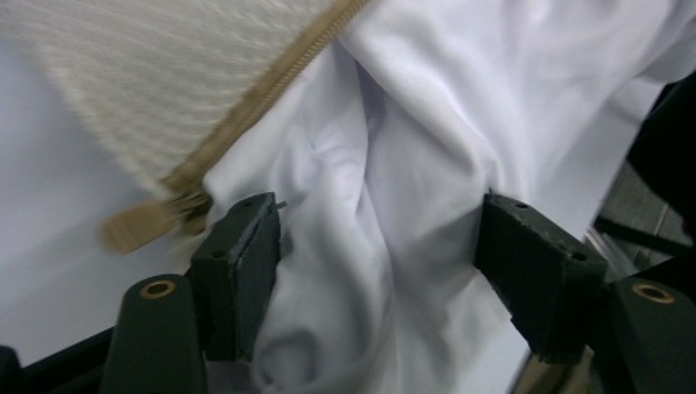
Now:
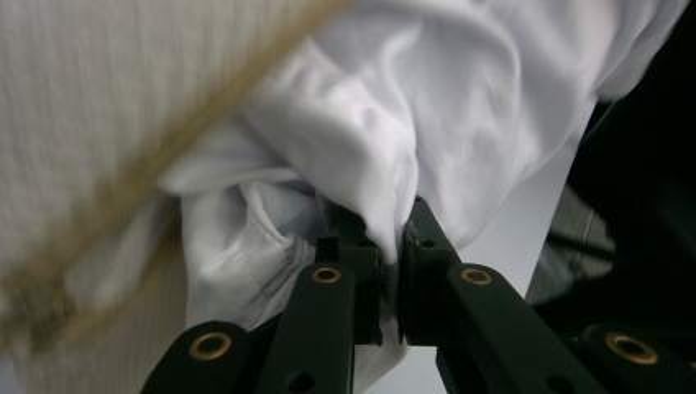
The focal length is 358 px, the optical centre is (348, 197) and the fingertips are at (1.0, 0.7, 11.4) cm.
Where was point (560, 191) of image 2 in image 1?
[617, 167]
